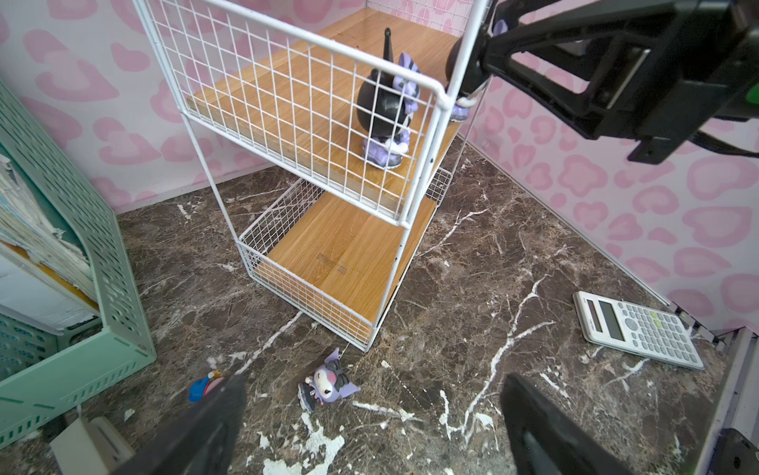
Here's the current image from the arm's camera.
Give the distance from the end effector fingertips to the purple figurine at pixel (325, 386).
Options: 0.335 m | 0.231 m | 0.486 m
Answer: 0.231 m
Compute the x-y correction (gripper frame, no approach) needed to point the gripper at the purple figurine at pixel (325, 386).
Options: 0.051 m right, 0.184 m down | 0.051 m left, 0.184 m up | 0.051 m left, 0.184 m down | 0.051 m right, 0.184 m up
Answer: 0.051 m left, 0.184 m down
